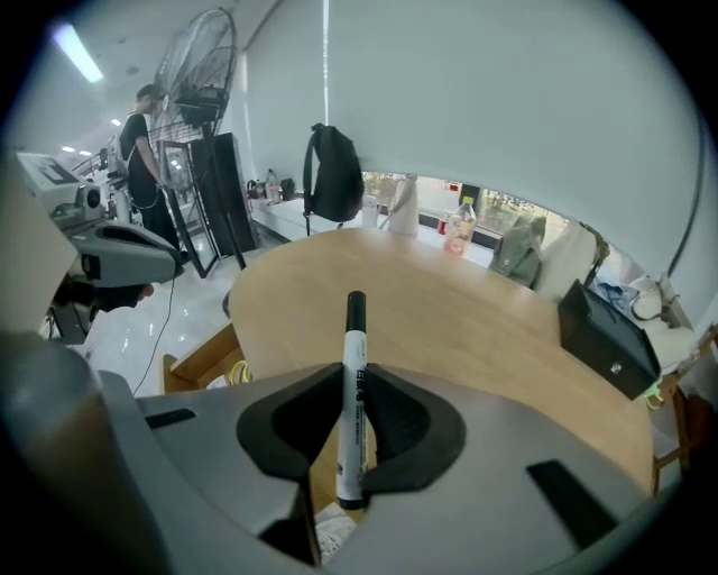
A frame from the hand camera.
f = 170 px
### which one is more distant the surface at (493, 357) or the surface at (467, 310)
surface at (467, 310)

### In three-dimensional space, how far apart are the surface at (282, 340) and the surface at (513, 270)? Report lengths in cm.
55.5

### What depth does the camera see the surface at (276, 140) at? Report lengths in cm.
128.8

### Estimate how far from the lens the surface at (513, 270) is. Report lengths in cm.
35.7

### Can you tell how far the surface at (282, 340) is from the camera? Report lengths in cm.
21.8

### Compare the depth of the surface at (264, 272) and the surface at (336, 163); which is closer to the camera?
surface at (264, 272)

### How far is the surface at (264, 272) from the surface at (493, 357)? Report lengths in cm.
45.5

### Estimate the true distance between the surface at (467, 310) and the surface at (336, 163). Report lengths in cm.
75.9

